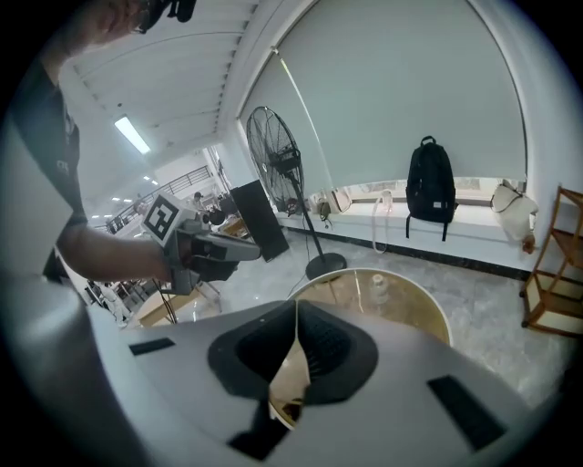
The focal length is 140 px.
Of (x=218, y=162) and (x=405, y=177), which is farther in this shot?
(x=218, y=162)

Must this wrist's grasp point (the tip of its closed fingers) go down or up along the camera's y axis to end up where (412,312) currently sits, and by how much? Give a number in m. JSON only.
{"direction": "down", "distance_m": 0.213}

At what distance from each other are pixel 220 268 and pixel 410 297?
1.873 feet

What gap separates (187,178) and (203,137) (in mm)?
4835

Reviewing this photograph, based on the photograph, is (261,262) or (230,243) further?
(261,262)

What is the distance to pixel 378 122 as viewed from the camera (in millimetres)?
810

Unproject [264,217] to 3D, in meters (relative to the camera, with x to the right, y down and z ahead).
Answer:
(-0.420, -0.181, 1.745)

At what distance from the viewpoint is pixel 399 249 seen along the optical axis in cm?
105.9

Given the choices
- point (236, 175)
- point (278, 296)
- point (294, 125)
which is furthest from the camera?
point (236, 175)

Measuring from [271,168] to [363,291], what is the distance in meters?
1.006

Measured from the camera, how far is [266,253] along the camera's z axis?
1816 millimetres

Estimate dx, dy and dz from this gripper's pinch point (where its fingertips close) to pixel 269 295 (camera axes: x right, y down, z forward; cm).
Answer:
(-26.1, 56.3, 113.2)

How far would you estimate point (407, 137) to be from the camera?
2.335ft

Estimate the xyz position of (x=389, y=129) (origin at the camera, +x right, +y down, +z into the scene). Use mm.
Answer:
(707, -776, 782)

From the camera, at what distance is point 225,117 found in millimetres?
2217

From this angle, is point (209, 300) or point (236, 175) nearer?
point (209, 300)

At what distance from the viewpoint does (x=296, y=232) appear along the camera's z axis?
2.430 m

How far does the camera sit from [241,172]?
3.032 metres

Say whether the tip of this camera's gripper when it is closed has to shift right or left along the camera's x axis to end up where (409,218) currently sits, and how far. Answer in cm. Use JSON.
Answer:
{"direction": "right", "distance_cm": 85.5}

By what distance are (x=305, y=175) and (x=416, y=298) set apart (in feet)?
5.856

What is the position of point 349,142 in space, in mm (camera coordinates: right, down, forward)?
(490, -830, 1103)

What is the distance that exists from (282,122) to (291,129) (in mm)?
1244

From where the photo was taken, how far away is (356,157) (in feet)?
3.710

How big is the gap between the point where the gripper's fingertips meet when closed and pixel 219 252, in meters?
0.137

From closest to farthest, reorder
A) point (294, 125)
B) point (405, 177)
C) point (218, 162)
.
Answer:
point (405, 177) < point (294, 125) < point (218, 162)

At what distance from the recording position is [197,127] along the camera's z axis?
86.66 inches

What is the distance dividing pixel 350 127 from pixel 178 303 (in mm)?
3024
